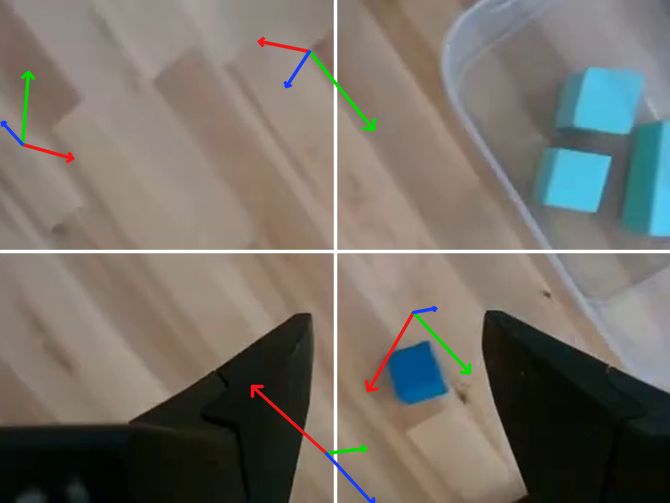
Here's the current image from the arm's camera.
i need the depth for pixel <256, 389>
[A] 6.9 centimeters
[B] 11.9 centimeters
[A]
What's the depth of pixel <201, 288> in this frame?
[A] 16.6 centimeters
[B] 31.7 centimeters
[B]
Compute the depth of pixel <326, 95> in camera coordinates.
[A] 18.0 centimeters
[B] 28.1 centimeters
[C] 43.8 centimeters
[B]
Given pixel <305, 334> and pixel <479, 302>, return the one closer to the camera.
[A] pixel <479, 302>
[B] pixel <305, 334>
[B]
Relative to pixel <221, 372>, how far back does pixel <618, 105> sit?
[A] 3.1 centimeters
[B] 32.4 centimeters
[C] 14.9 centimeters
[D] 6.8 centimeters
[C]
